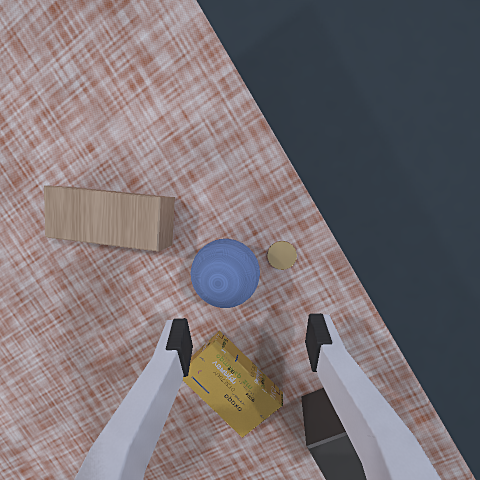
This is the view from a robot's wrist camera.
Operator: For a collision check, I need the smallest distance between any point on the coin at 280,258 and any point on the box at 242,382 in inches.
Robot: 2.3 in
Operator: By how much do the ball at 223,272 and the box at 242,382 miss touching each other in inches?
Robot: 1.1 in
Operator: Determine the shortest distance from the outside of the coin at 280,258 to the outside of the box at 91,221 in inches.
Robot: 2.5 in
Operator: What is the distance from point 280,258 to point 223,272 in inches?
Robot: 1.8 in
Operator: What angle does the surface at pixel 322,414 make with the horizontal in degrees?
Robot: 90°
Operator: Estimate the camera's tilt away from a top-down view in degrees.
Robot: 12°
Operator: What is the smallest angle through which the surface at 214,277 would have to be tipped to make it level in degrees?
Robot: 10°
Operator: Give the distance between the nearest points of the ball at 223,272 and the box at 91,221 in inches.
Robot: 0.8 in
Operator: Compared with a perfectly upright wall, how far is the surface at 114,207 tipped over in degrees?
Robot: 90°
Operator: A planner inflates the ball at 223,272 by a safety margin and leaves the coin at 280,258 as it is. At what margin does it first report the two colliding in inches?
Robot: 0.4 in
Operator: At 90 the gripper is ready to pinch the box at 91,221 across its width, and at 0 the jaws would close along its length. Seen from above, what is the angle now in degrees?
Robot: 8°
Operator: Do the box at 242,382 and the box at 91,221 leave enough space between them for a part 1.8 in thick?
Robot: Yes
